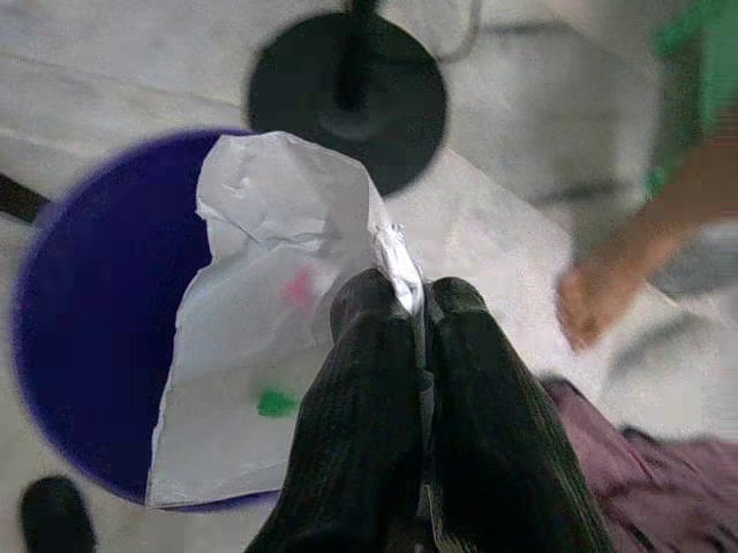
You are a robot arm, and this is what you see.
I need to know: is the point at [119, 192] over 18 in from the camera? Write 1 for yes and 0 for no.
0
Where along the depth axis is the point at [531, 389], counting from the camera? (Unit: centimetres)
around 6.4 cm
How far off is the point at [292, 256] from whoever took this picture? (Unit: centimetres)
around 12.9 cm
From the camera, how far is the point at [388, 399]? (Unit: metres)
around 0.060 m
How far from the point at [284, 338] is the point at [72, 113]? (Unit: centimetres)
around 68.1 cm
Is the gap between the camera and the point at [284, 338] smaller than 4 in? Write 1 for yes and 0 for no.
0
